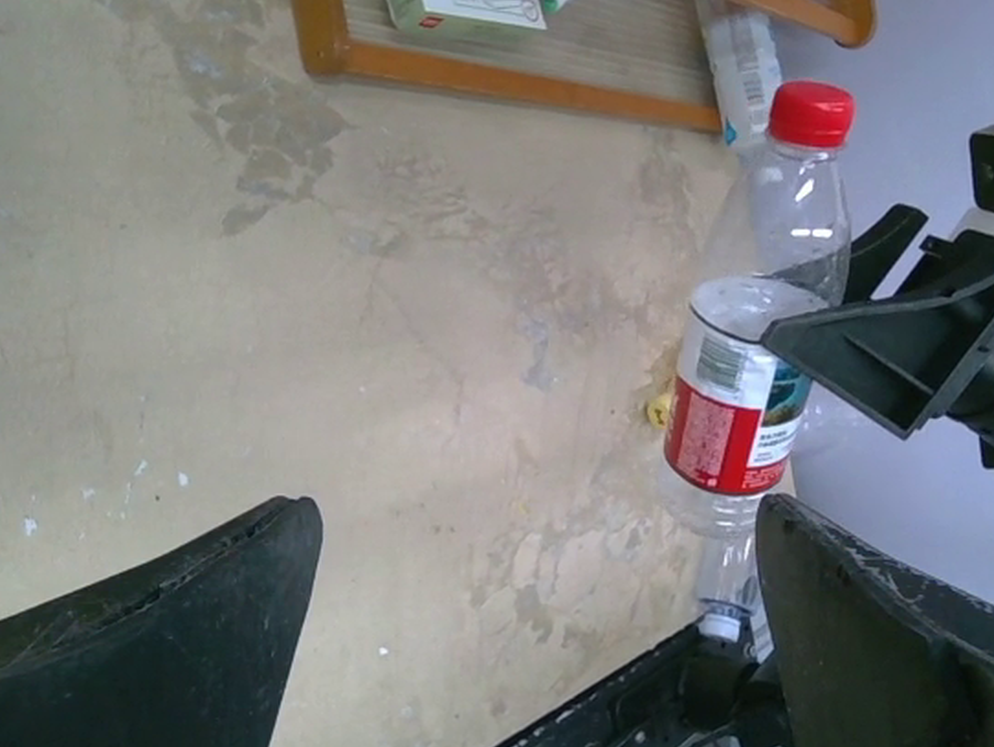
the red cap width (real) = 30 mm
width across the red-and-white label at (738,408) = 59 mm
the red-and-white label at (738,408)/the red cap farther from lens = The red-and-white label
